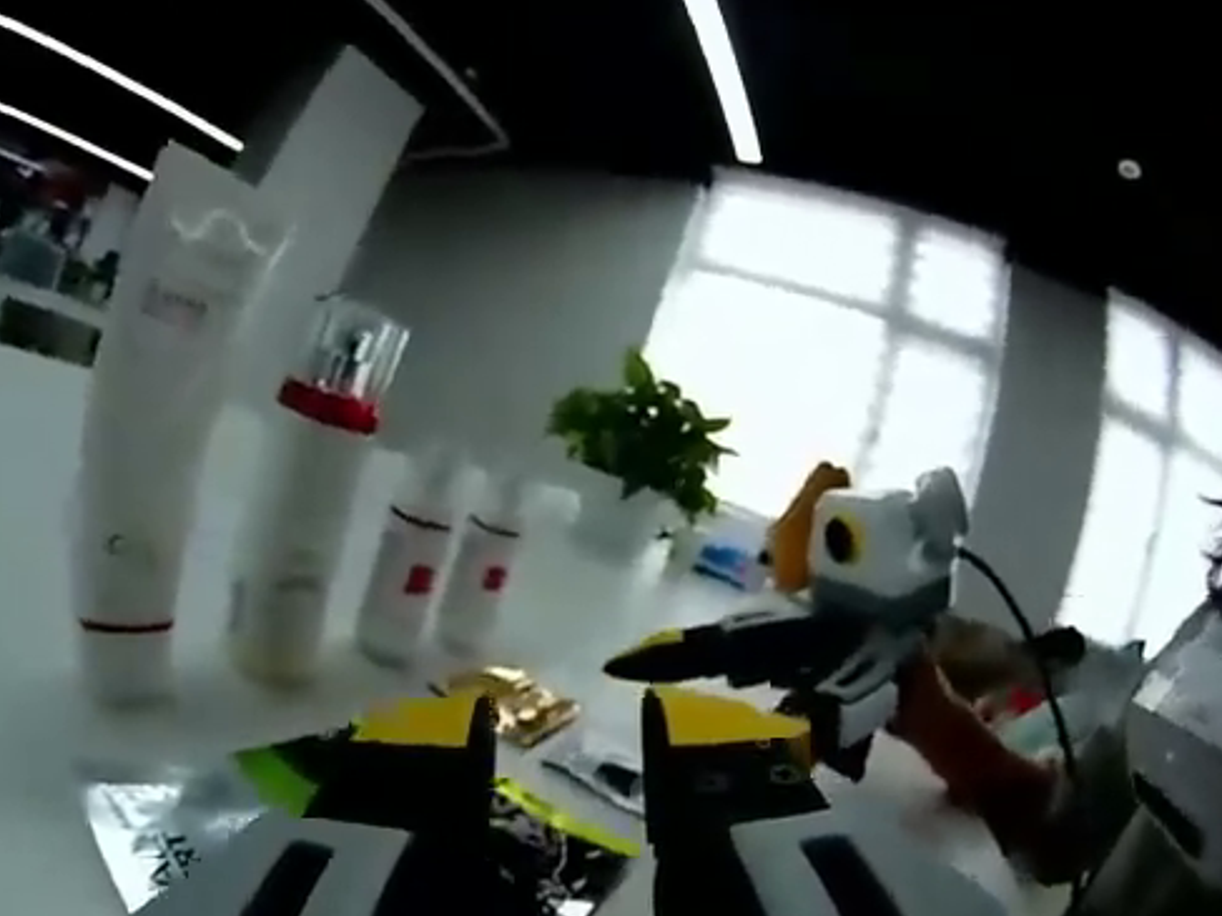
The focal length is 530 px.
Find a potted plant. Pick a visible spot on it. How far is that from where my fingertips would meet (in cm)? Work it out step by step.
Where the fingertips would meet: at (547, 652), depth ≈ 12.4 cm
Potted plant: at (643, 440), depth ≈ 102.2 cm
Forward = object depth - fingertip depth = 102.2 - 12.4 = 89.8 cm
Right of the fingertips ≈ 16.8 cm
Down from the fingertips ≈ -6.4 cm
Total distance = √(forward² + right² + down²) = √(89.8² + 16.8² + (-6.4)²) = 91.6 cm
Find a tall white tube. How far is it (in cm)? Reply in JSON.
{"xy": [204, 239], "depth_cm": 15.0}
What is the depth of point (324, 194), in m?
2.455
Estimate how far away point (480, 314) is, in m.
3.126
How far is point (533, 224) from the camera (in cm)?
311.3
